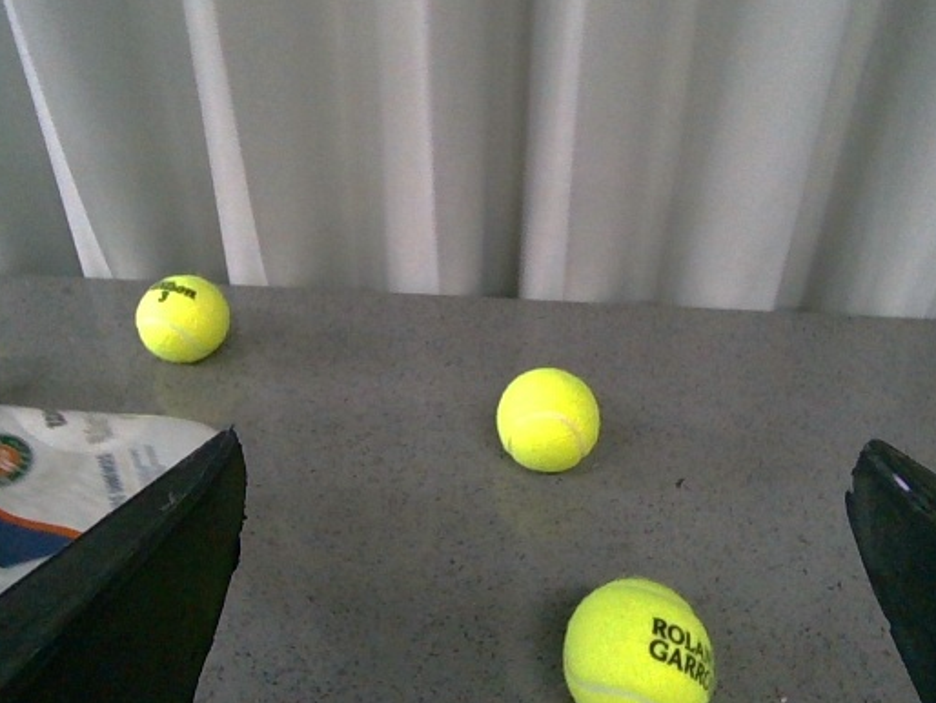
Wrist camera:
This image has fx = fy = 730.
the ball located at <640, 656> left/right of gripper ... right
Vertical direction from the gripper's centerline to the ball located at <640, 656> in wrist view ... down
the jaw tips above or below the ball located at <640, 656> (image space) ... above
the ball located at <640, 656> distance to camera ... 30cm
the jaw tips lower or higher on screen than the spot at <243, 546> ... higher
